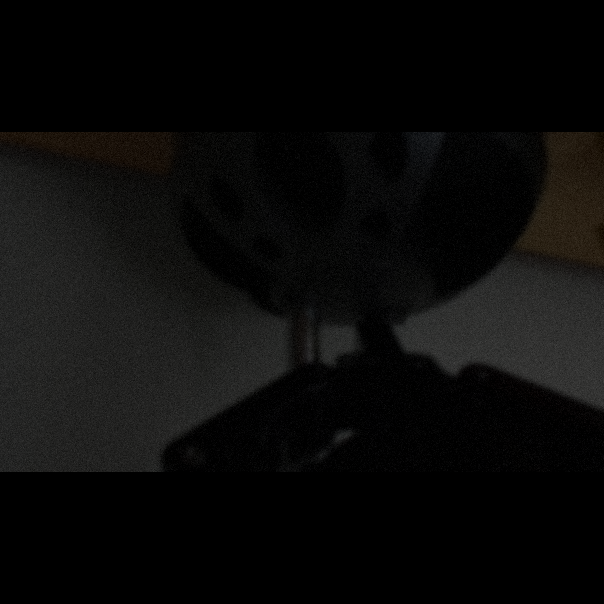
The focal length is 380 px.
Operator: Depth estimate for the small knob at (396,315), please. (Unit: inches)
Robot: roughly 6.5 inches
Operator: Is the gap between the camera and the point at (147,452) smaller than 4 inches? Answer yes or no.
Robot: no
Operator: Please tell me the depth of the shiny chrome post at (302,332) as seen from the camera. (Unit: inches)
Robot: roughly 6.0 inches
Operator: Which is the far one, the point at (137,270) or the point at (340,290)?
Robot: the point at (137,270)
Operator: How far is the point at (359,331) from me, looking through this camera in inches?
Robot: roughly 6.2 inches
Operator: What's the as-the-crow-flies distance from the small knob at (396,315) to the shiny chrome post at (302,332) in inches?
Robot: roughly 1.7 inches
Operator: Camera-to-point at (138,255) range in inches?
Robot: roughly 9.3 inches
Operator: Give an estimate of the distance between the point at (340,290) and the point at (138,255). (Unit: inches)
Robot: roughly 5.8 inches
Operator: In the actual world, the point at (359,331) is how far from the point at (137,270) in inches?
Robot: roughly 5.9 inches
